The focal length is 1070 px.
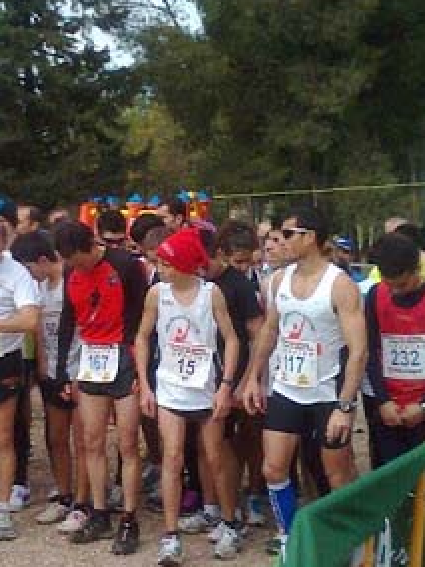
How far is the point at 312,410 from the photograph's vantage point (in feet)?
17.8

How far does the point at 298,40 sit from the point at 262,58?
1.16 metres

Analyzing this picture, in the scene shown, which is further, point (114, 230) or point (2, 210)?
point (2, 210)

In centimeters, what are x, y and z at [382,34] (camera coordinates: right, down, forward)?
(434, -638, 2771)

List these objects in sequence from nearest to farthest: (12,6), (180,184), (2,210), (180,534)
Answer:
1. (180,534)
2. (2,210)
3. (12,6)
4. (180,184)

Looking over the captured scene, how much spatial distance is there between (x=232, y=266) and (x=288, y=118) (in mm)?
21355

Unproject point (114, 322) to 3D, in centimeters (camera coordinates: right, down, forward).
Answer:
(-56, 22, 610)

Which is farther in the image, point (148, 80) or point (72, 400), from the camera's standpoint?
point (148, 80)

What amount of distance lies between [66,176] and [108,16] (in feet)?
15.0

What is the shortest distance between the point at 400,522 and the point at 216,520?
10.9 ft

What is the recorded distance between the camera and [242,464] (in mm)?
6467

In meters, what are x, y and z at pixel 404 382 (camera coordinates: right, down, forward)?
(0.96, 0.49, 5.52)

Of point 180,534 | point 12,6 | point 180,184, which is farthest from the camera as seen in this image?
point 180,184

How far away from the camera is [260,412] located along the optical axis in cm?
603

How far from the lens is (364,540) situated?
116 inches

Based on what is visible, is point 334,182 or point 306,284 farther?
point 334,182

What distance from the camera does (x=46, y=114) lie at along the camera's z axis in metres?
26.3

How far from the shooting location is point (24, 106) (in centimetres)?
2616

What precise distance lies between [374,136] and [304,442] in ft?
78.5

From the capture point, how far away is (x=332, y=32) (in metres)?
25.9

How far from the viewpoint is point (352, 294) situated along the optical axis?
17.5 ft

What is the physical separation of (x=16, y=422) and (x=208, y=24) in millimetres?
22498

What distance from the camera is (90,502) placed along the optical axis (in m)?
6.34
